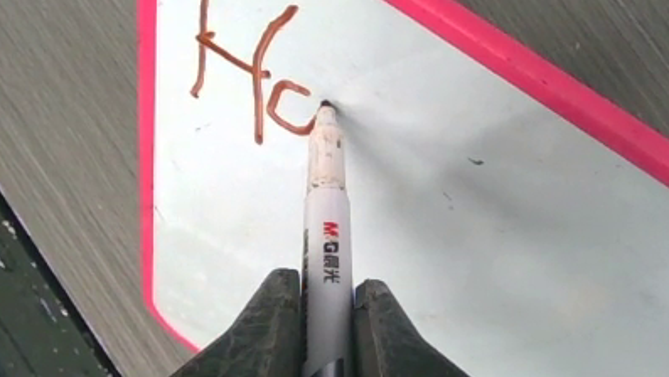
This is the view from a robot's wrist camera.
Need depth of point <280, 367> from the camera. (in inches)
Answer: Roughly 3.9 in
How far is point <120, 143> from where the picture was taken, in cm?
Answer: Roughly 40.6 cm
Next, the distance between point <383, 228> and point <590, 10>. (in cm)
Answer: Roughly 21.3 cm
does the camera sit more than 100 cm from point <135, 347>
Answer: No
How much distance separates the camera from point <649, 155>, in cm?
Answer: Roughly 13.5 cm
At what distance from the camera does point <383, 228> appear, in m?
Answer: Roughly 0.201 m
